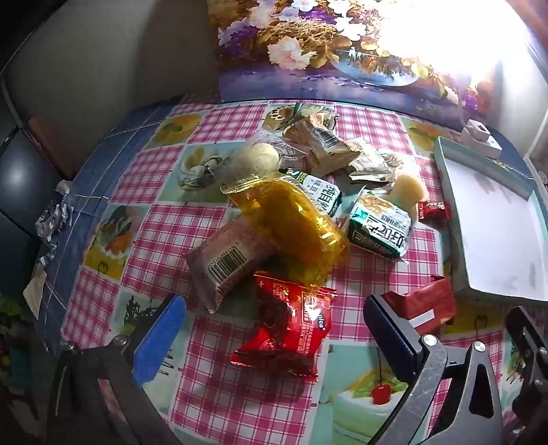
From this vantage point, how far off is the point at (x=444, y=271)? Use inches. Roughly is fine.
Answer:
about 7 in
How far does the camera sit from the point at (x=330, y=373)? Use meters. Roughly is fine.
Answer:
about 0.15 m
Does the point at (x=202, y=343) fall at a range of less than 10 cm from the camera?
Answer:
nope
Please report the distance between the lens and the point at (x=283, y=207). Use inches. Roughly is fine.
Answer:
about 6 in
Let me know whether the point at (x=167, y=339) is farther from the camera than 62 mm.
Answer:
yep
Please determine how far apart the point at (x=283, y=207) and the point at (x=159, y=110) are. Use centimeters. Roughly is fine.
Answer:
about 54 cm
